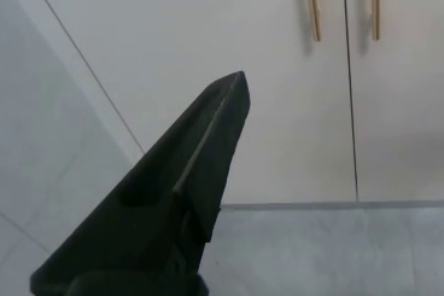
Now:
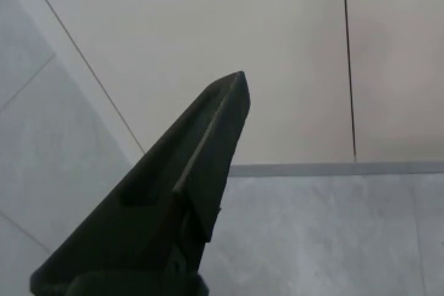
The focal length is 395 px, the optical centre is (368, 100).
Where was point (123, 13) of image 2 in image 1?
[159, 89]
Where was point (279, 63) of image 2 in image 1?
[291, 126]
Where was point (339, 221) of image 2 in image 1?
[343, 253]
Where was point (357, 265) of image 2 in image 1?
[359, 294]
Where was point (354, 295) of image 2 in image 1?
out of view
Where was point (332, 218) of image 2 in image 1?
[336, 250]
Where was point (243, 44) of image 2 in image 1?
[260, 111]
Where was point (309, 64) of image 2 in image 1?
[317, 127]
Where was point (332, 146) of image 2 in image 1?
[336, 189]
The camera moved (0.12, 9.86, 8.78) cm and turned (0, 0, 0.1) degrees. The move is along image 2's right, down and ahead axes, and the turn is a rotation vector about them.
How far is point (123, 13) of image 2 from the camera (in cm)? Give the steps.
In image 1: (159, 89)
Lens distortion: small
With the camera's turn undone = (159, 89) rotated by (0, 0, -0.1) degrees = (159, 89)
Parallax in y = 89 - 13 = 76 px
Pixels from centre = 89 - 100 = -11 px
Depth = (focal length × move down - pixels from centre × move ahead) / parallax = (395 × 9.86 - (-11) × 8.78) / 76 = (3894.7 - (-96.58)) / 76 = 3991.28 / 76 = 52.5 cm
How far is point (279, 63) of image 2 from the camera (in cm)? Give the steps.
In image 1: (291, 126)
Lens distortion: small
With the camera's turn undone = (291, 126) rotated by (0, 0, -0.1) degrees = (291, 126)
Parallax in y = 126 - 63 = 63 px
Pixels from centre = 126 - 100 = 26 px
Depth = (focal length × move down - pixels from centre × move ahead) / parallax = (395 × 9.86 - 26 × 8.78) / 63 = (3894.7 - 228.28) / 63 = 3666.42 / 63 = 58.2 cm
